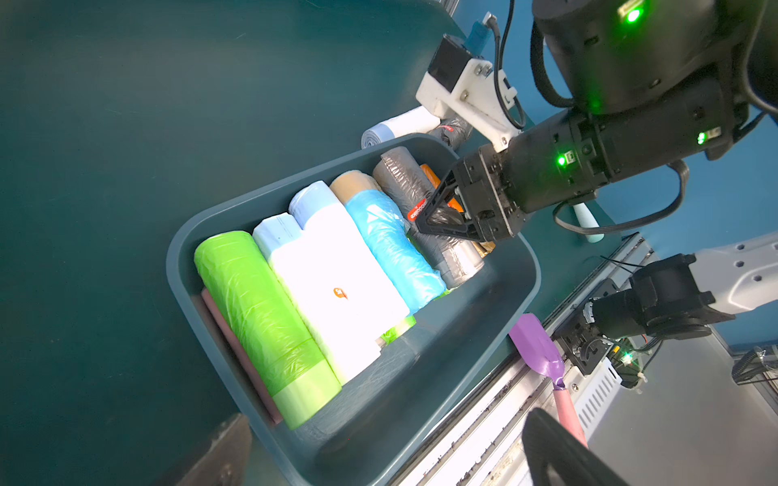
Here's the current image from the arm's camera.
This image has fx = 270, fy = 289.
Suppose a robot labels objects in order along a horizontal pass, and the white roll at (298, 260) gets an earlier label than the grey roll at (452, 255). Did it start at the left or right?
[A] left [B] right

[A]

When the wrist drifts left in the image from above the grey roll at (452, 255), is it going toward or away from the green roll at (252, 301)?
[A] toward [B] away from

[A]

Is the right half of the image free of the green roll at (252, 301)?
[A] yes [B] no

[A]

